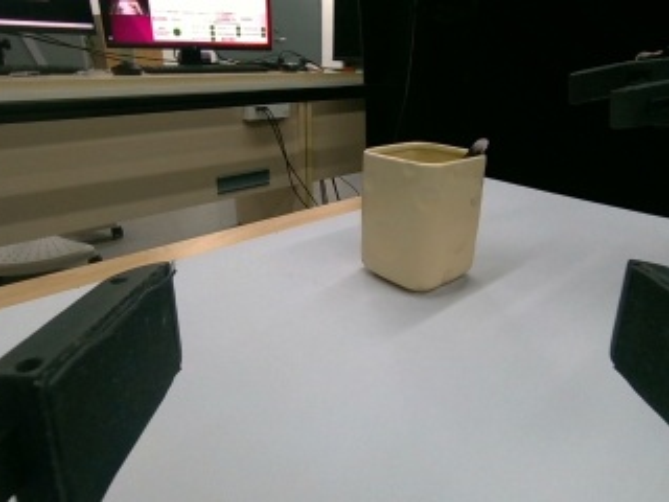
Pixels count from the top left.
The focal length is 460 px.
> For the cup, is its width over 22 cm?
Nope.
> Report the depth value at the cup. Answer in centimetres. Round it.
34 cm.
> Give the depth of the monitor relative to the camera. Answer in centimetres. Round it.
163 cm.
